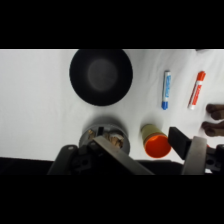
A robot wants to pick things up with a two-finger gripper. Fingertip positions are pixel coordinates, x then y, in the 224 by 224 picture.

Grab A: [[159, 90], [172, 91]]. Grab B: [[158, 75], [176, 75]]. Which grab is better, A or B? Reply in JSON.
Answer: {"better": "A", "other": "slips"}

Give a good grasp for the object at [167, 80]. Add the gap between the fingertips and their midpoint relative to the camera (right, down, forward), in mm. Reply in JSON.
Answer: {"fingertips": [[159, 91], [171, 91]], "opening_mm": 38, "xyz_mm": [175, -74, 398]}

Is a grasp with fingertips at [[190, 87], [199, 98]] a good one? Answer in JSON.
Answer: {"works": true}

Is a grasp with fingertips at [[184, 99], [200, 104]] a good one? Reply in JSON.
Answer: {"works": true}

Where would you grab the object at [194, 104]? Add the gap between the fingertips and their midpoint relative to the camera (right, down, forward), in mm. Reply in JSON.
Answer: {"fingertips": [[190, 89], [201, 91]], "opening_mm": 36, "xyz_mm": [272, -75, 395]}

